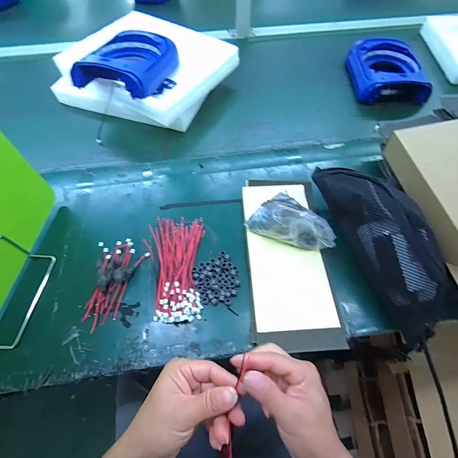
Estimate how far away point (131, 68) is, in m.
0.56
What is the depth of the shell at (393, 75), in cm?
69.6
